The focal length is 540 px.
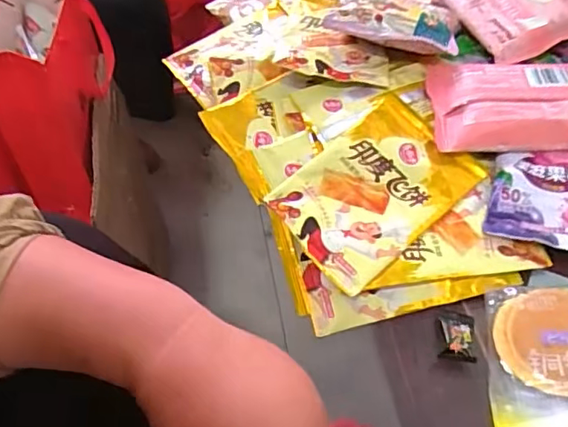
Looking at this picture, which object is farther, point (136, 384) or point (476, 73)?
point (476, 73)

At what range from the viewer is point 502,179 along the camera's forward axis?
413 mm

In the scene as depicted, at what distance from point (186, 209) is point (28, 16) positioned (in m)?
0.51

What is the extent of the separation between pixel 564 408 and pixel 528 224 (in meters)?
0.13

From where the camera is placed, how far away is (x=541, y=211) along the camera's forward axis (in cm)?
39.5

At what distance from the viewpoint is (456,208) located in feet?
1.34

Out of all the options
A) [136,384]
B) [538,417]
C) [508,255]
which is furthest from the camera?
[508,255]

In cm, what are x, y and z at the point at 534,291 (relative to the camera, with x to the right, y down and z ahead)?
(17.8, 5.6, 38.1)

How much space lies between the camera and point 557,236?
0.39m

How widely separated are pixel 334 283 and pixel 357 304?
0.02 meters

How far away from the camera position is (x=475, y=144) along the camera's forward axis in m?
0.42

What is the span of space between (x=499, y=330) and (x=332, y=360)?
0.51 m

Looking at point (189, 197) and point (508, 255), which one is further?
point (189, 197)

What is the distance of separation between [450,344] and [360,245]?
0.299 ft

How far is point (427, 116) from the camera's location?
45.3cm

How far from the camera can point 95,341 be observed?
0.944ft

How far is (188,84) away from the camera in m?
0.52

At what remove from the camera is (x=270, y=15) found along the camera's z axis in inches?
22.37

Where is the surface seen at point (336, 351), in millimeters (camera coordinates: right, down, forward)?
(83, 220, 854)

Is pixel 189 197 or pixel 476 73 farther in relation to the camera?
pixel 189 197

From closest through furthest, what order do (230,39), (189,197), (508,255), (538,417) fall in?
(538,417) → (508,255) → (230,39) → (189,197)

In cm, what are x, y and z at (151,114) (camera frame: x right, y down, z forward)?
(-22.9, -17.1, 93.4)

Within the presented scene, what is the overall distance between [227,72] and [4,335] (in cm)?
31.1
